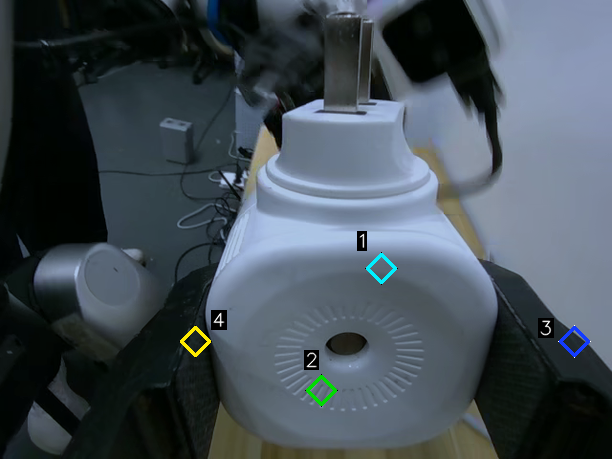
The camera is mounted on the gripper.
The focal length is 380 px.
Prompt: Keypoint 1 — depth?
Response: Depth: 6.4 cm.

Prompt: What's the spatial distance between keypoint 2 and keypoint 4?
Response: Roughly 2.9 cm in a straight line.

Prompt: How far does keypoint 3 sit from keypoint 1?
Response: The distance is about 3.3 cm.

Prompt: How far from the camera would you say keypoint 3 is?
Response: Roughly 6.0 cm from the viewpoint.

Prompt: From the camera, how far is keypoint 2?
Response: About 7.8 cm from the camera.

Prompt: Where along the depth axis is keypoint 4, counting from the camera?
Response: Roughly 6.7 cm.

